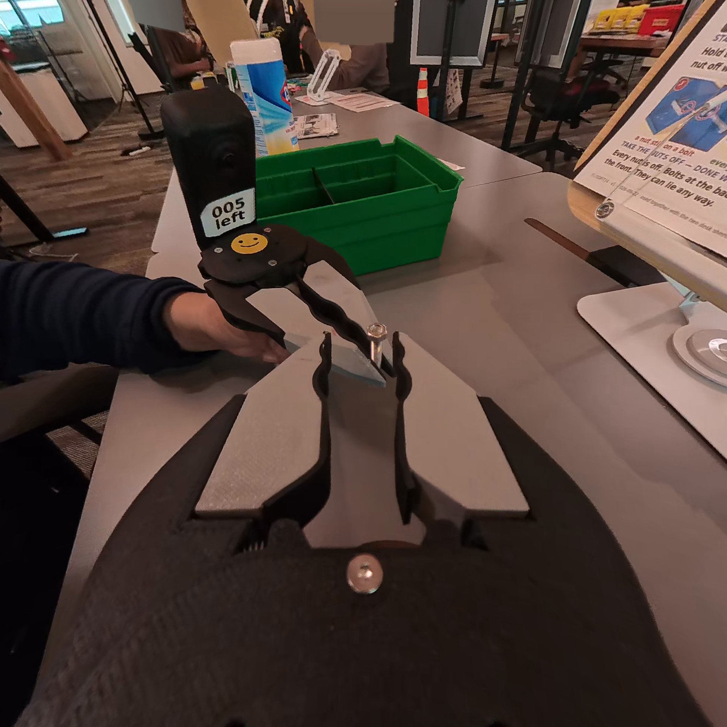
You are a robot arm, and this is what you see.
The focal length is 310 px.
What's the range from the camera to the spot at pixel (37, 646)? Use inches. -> It's 9.4 in away.
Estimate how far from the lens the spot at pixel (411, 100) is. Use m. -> Somewhere near 1.841 m.
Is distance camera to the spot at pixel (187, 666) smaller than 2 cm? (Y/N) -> N.
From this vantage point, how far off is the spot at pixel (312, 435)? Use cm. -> The camera is 8.0 cm from the spot at pixel (312, 435).
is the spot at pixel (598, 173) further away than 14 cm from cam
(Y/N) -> Y.
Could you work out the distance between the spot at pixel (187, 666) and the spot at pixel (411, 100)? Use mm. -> It's about 2445 mm.
